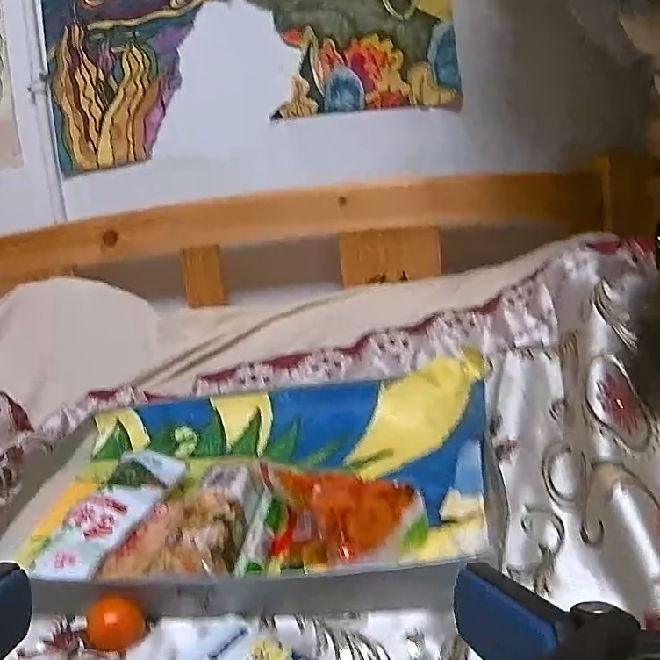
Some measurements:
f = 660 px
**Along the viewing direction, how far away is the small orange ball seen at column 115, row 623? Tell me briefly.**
It's about 0.351 meters away.

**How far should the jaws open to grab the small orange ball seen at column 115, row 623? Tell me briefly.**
About 0.035 meters, judging by the image.

